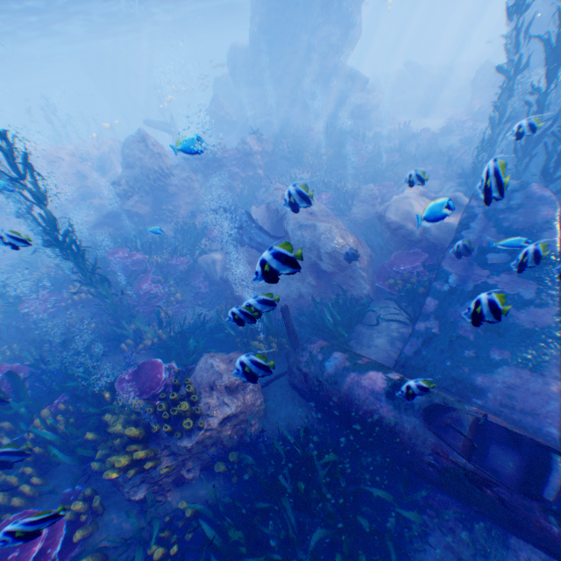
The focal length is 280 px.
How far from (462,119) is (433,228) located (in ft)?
61.2

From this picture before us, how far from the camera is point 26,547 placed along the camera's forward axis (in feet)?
13.5

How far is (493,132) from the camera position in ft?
34.1

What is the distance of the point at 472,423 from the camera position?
4.03m

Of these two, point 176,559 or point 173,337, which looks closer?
point 176,559

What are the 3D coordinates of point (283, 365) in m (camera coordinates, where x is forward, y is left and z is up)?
(7.38, -0.08, -2.25)

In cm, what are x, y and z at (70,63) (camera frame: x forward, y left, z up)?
(4653, 3483, 3599)

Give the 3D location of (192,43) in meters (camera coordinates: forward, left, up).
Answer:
(55.19, 17.33, 46.65)

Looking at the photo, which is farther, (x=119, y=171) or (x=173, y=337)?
(x=119, y=171)

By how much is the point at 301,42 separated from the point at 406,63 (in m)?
15.0

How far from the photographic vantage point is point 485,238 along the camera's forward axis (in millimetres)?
6816

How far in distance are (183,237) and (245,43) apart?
24.6m

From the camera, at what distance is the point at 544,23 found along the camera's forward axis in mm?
14719

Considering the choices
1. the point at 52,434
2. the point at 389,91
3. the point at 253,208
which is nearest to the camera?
the point at 52,434

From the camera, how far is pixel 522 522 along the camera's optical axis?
3.40 metres

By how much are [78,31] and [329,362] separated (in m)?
42.9

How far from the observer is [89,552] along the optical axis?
4.60 m

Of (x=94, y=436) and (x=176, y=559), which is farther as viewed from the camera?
(x=94, y=436)

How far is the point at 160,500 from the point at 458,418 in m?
5.21

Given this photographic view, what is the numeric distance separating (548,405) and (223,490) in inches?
230

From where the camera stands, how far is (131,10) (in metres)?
26.7

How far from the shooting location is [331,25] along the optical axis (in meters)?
21.4

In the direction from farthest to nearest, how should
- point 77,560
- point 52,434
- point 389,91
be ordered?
point 389,91 > point 52,434 > point 77,560
